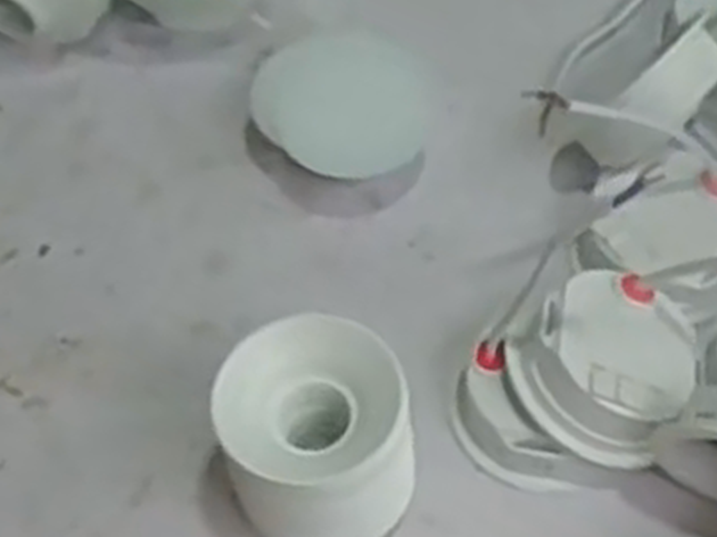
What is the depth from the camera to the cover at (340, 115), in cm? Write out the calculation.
Opposite edges: (248, 105), (431, 105)
Physical size across the view ≈ 7.0 cm
Apparent size = 431 - 248 = 183 px
Focal length ≈ 1380 px
Depth = focal length · physical size / apparent size = 1380 · 7.0 / 183 = 52.8 cm
